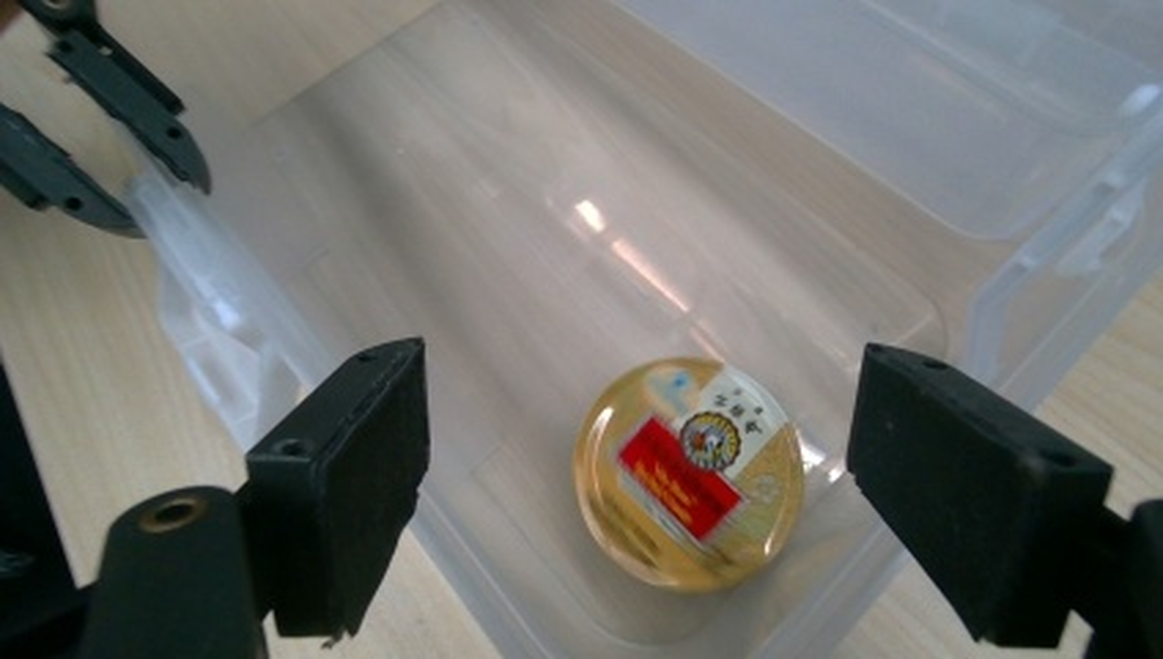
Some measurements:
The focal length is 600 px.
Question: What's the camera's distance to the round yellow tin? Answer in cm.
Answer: 18.0

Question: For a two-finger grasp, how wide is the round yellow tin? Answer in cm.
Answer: 7.0

